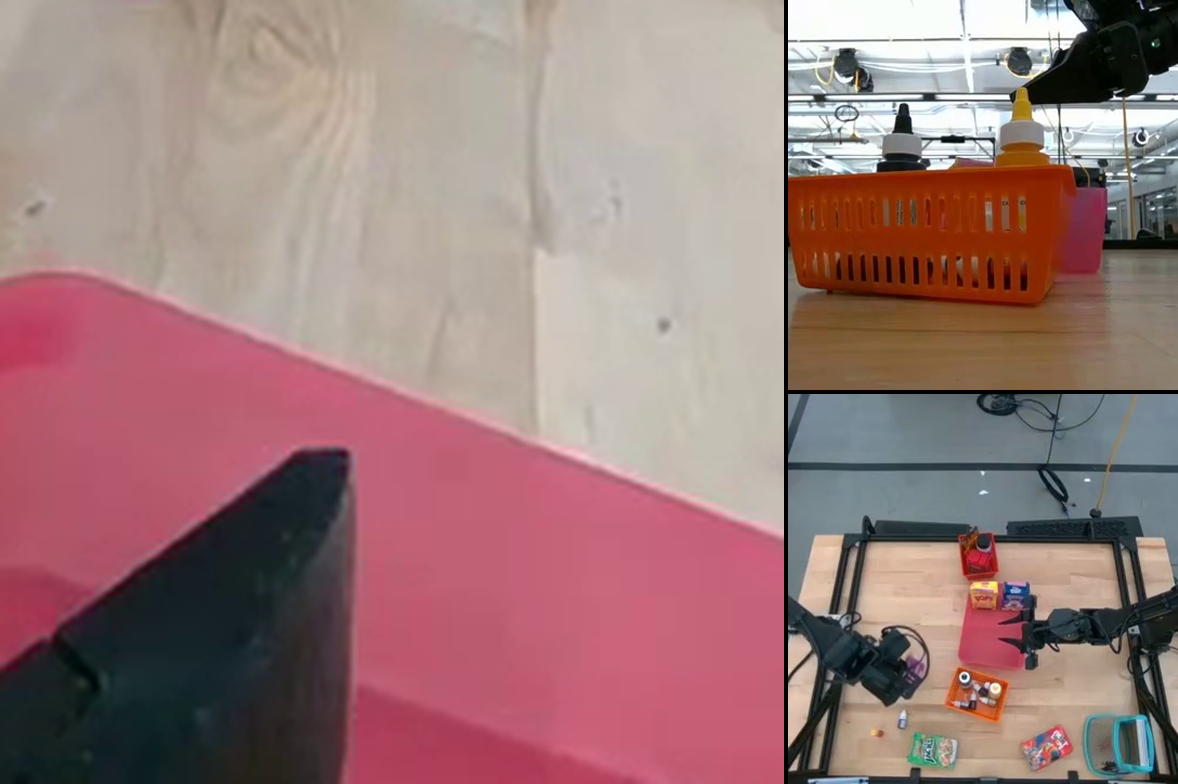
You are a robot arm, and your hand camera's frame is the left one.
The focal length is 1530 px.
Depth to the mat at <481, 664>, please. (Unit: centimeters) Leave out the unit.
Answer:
29.4
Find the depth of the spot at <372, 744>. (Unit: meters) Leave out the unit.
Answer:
0.290
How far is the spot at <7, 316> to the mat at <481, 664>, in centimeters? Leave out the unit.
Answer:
11.3
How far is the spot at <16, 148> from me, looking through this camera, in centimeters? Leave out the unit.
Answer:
36.0
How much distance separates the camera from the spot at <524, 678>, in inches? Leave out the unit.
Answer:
11.6
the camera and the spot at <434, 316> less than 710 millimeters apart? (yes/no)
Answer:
yes
